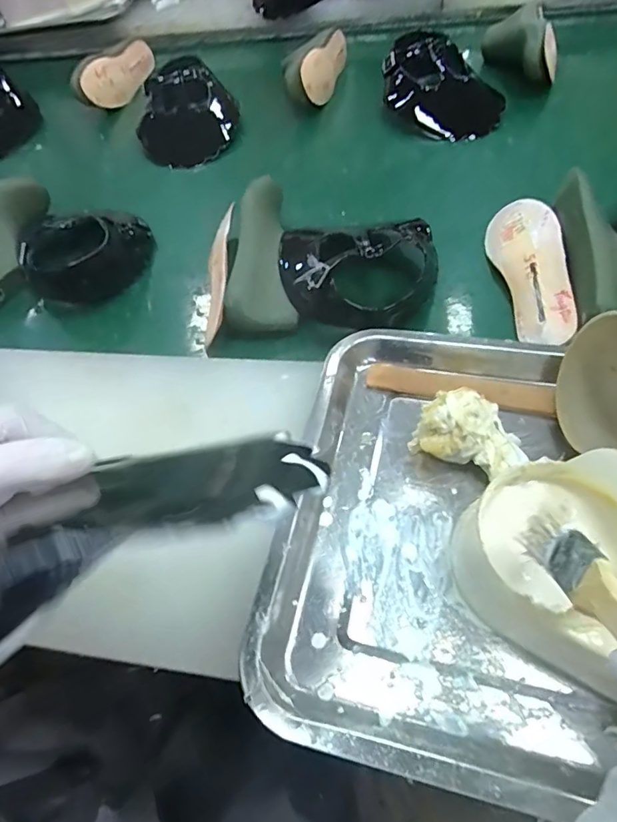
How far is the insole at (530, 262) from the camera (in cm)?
48.5
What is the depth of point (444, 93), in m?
0.636
